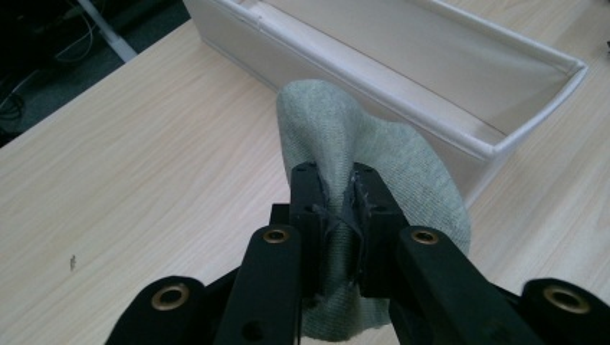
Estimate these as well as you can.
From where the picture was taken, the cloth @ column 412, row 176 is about 12 centimetres away.
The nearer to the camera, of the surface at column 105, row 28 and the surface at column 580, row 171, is the surface at column 580, row 171.
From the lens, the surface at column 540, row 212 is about 26 centimetres away.
